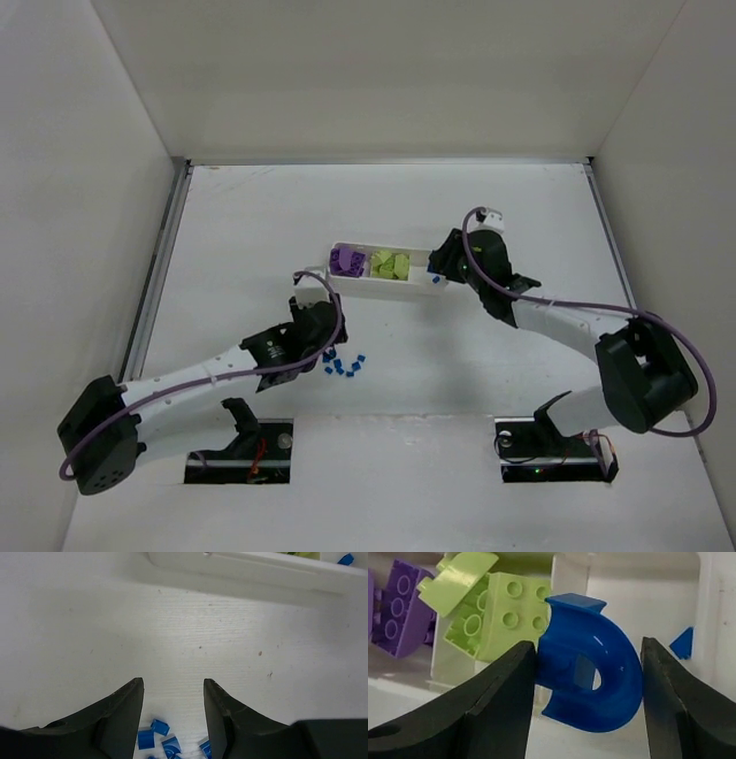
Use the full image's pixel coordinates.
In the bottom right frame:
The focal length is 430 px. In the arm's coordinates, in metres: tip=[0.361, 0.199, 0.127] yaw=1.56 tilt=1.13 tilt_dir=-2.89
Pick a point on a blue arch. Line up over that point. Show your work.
Blue arch: pixel (591, 676)
Going straight down, the gripper lands at: (588, 649)
Offset right in the picture: about -0.006 m
Offset up in the picture: about -0.009 m
Picture right, in the arm's axes = (cos(yaw), sin(yaw)) = (cos(1.56), sin(1.56)) = (0.011, 1.000)
Picture up, in the arm's axes = (-sin(yaw), cos(yaw)) = (-1.000, 0.011)
Move = offset right * picture right + offset up * picture up = -0.006 * (0.011, 1.000) + (-0.009) * (-1.000, 0.011) = (0.009, -0.006) m
Goal = tip + move = (0.361, 0.199) + (0.009, -0.006) = (0.370, 0.193) m
Length of the move = sqrt(0.009^2 + (-0.006)^2) = 0.011 m
Lined up before the move (within 0.02 m)? 0.011 < 0.02, so yes
